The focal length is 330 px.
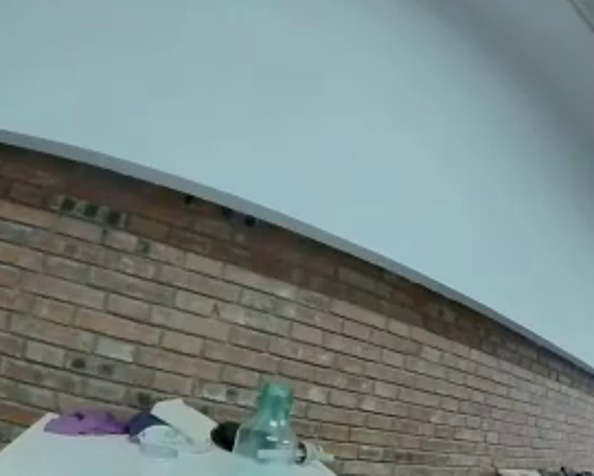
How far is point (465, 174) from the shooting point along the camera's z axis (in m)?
1.279

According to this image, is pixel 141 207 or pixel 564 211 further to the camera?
pixel 564 211

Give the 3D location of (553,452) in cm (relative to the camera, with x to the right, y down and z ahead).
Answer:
(162.3, 118.8, 144.7)

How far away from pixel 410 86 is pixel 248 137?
0.724m

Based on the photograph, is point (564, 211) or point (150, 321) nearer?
point (150, 321)

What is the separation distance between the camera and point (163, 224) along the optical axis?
909 mm

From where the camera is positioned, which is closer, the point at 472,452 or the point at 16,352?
the point at 16,352

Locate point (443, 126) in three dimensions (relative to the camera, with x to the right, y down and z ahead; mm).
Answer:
(567, -459, 1291)

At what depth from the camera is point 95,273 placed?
0.802 meters

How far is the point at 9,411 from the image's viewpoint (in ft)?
1.988

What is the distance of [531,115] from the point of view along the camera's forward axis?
169.1 centimetres

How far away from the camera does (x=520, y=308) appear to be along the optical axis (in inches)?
49.90

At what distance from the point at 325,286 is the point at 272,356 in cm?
28.5

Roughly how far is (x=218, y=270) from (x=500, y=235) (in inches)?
44.86

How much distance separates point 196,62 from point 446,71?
3.459ft

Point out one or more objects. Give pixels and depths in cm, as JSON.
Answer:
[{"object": "brick wall", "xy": [3, 299], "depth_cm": 68.6}, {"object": "green-tinted bottle", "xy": [270, 426], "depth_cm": 54.1}, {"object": "cup", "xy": [158, 459], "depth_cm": 41.2}]

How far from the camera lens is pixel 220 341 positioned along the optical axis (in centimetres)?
88.3

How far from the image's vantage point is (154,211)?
2.984ft
